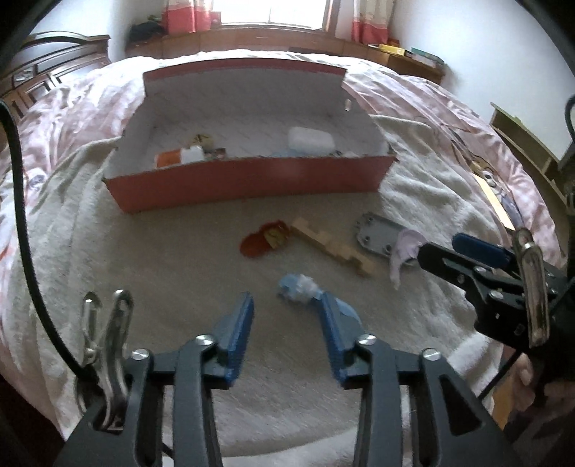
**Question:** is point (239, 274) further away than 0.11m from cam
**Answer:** yes

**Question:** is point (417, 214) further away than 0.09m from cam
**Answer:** yes

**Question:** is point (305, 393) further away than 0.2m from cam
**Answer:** no

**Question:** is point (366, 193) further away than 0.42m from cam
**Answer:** no

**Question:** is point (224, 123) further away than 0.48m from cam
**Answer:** no

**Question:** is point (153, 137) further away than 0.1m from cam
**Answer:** yes

